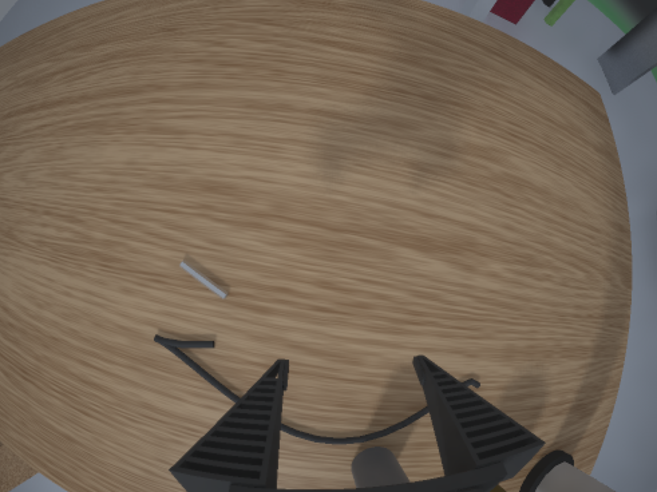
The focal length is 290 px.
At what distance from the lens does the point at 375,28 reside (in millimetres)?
291

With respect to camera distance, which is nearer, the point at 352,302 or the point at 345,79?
the point at 352,302

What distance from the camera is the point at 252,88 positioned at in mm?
261

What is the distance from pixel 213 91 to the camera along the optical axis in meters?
0.257

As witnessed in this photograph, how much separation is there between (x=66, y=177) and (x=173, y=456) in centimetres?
31.9

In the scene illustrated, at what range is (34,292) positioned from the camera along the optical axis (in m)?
0.205

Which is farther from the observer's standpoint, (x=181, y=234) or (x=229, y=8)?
(x=229, y=8)

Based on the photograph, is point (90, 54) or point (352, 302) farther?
point (90, 54)

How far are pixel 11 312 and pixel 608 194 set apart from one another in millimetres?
828

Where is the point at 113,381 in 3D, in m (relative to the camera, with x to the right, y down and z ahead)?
(-0.205, 0.127, 0.203)

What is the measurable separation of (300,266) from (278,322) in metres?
0.049

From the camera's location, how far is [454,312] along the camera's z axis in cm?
24.3

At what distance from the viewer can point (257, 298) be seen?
9.05 inches

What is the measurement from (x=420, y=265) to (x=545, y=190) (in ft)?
0.647

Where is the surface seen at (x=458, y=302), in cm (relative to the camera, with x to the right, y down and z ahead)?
(11.8, 5.0, 24.5)

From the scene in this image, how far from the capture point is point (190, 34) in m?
0.270

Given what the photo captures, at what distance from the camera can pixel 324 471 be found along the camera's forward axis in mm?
209

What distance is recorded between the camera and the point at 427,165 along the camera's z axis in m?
0.263

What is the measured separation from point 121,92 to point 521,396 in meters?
0.564

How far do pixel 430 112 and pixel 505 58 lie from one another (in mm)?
204

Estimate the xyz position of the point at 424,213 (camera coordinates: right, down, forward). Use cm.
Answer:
(8.7, -3.0, 25.5)
